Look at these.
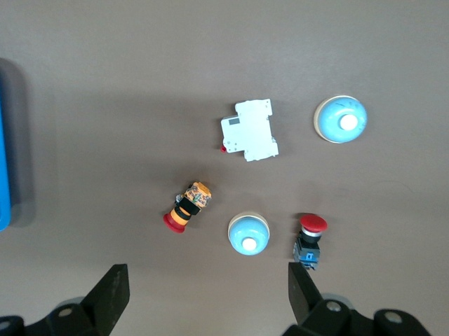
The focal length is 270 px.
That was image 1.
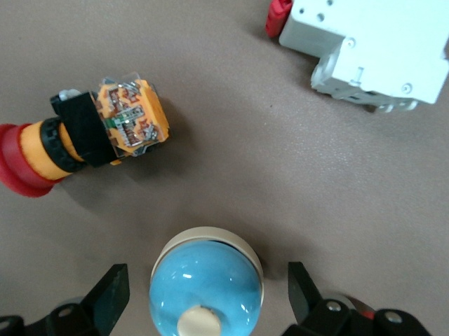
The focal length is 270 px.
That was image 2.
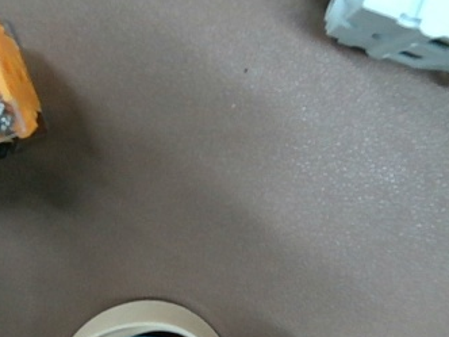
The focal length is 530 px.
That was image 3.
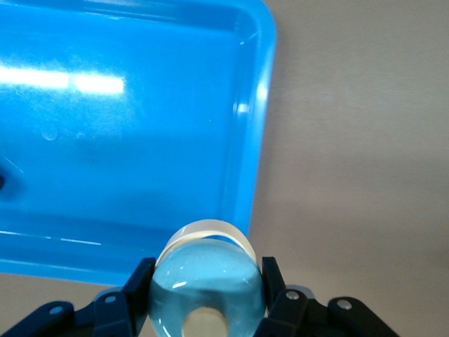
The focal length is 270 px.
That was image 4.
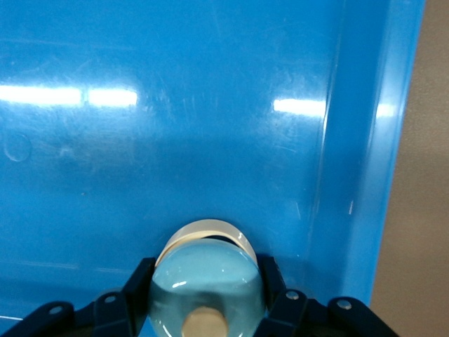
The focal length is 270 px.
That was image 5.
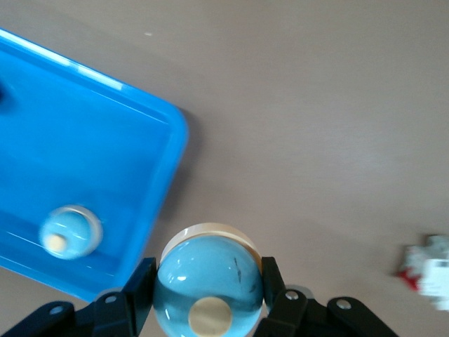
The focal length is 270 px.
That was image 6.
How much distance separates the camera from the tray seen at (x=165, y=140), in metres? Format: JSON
{"result_m": 0.322}

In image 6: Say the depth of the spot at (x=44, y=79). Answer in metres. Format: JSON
{"result_m": 0.318}

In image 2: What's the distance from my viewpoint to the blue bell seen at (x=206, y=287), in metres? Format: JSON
{"result_m": 0.125}

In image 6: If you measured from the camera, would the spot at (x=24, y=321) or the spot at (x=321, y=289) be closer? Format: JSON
{"result": "spot at (x=24, y=321)"}

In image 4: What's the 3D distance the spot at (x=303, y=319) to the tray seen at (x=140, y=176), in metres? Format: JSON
{"result_m": 0.200}

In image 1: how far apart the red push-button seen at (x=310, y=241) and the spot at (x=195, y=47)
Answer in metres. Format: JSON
{"result_m": 0.310}

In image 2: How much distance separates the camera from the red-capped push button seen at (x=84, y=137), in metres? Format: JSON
{"result_m": 0.121}

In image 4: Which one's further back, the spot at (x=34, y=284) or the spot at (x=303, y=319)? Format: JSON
{"result": "spot at (x=34, y=284)"}

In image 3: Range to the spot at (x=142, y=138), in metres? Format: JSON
{"result_m": 0.141}

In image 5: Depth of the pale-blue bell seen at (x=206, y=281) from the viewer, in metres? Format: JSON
{"result_m": 0.117}

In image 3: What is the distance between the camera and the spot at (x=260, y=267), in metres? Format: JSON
{"result_m": 0.145}

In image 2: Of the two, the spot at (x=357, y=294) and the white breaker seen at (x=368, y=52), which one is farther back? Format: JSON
{"result": "spot at (x=357, y=294)"}

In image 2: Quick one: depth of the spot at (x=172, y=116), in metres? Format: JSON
{"result_m": 0.147}

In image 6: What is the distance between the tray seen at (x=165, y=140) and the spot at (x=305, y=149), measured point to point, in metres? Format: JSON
{"result_m": 0.166}

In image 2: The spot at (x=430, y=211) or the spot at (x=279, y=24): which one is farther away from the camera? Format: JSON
{"result": "spot at (x=430, y=211)"}

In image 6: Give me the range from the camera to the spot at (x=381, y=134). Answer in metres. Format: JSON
{"result_m": 0.313}

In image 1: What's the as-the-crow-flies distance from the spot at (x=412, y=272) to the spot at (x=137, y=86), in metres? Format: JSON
{"result_m": 0.508}

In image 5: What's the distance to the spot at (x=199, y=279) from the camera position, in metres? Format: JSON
{"result_m": 0.117}

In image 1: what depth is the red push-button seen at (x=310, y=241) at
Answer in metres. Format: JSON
{"result_m": 0.388}

